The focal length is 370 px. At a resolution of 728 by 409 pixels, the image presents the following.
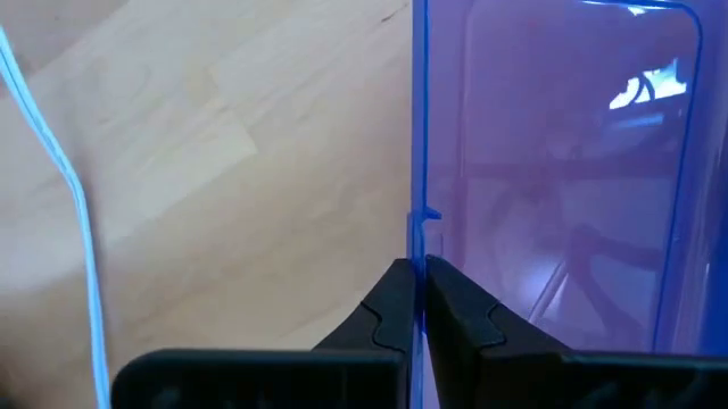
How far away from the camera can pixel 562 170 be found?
183 mm

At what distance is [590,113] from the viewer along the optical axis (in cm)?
17.8

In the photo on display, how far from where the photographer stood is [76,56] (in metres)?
0.190

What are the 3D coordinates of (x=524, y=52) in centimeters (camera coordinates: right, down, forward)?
(7.5, -7.4, 17.5)

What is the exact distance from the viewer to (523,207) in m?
0.188

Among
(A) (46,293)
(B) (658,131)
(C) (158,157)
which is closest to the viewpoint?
(B) (658,131)

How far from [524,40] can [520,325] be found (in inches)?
6.15

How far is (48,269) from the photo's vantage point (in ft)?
0.706

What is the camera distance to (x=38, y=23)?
18.8cm

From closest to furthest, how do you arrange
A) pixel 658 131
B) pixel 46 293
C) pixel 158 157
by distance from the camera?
pixel 658 131, pixel 158 157, pixel 46 293

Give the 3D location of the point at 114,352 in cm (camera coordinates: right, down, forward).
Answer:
(-15.5, 8.9, 22.4)

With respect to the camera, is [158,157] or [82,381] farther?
[82,381]

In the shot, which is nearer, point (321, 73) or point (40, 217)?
point (321, 73)

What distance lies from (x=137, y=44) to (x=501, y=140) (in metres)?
0.192

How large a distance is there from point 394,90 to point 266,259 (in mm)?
114

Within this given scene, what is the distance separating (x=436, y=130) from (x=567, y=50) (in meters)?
0.071

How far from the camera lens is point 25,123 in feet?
0.653

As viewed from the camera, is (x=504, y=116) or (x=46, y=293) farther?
(x=46, y=293)

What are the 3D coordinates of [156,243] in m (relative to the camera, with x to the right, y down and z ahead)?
(-0.120, 0.020, 0.208)

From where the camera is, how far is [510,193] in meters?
0.187

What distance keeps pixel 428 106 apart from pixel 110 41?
0.546 feet

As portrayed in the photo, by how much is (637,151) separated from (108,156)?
27.5cm

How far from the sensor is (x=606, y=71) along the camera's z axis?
173 mm
